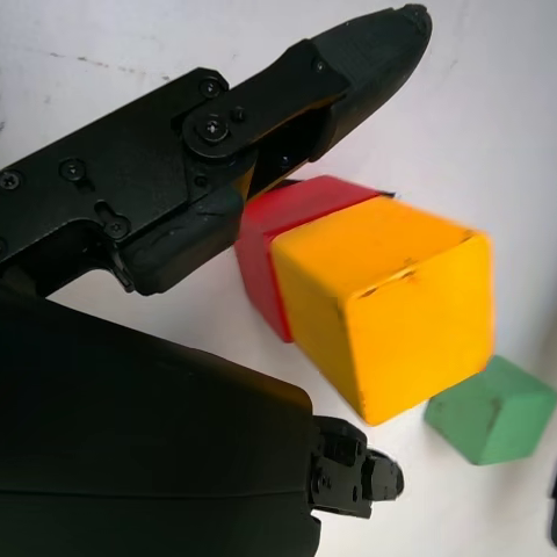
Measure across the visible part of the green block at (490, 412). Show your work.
True span ≈ 6.2 cm
Opposite edges: (463, 453), (520, 368)
Apparent span = √((520 - 463)² + (453 - 368)²) = 102 px
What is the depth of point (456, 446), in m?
0.273
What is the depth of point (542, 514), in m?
0.409
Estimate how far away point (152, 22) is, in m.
0.161
